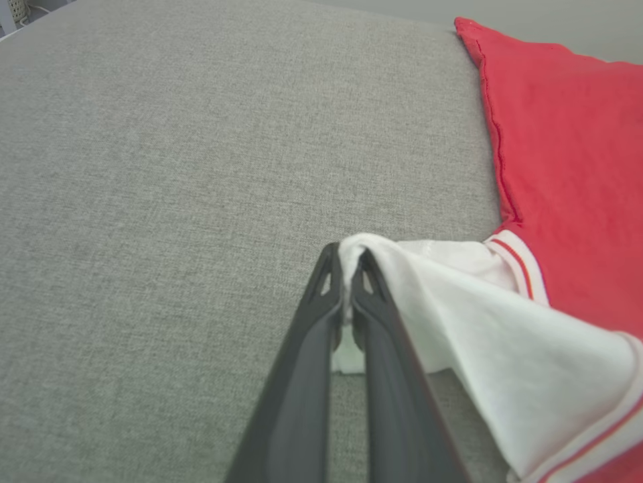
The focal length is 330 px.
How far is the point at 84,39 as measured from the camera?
248 mm

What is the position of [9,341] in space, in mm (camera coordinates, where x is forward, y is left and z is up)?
(124, 119, -38)

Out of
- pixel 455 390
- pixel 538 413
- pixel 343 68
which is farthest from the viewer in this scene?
pixel 343 68

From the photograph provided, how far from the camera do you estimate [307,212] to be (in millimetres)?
161

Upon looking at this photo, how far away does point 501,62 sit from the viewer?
25.0 centimetres

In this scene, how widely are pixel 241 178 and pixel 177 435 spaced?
4.50 inches

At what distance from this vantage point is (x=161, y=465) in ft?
0.363

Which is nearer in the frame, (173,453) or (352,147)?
(173,453)

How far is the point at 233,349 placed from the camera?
12.8 centimetres

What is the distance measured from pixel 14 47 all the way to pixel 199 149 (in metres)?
0.214

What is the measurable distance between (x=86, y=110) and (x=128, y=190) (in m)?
0.077

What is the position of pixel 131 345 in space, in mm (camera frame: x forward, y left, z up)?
(127, 72, -39)

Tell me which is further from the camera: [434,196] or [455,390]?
[434,196]

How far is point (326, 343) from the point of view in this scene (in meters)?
0.071

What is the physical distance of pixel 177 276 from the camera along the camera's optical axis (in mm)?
141

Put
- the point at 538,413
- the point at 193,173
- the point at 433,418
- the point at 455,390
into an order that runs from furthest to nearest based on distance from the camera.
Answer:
the point at 193,173 → the point at 455,390 → the point at 538,413 → the point at 433,418

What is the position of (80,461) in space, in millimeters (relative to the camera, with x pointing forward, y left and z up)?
(110, 81, -73)

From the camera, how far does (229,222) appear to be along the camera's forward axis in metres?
0.156

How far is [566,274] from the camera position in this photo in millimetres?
148

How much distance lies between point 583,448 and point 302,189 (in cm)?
14.9

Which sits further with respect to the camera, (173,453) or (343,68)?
(343,68)

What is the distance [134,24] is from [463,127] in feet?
0.903

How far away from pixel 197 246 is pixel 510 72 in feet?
0.861
